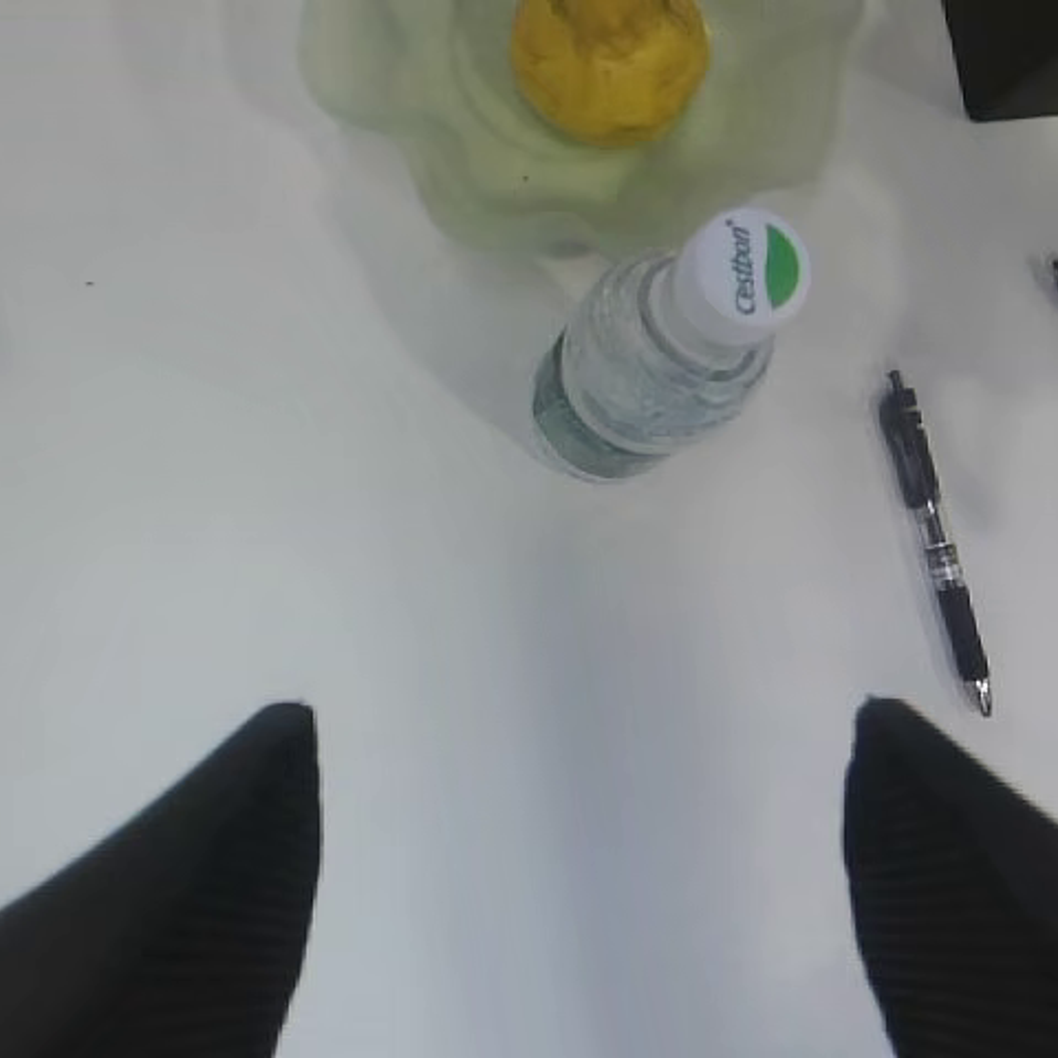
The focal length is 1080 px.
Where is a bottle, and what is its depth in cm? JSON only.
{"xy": [660, 358], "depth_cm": 29.7}
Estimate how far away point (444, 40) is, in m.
0.443
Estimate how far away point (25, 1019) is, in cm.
6.4
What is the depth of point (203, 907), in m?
0.085
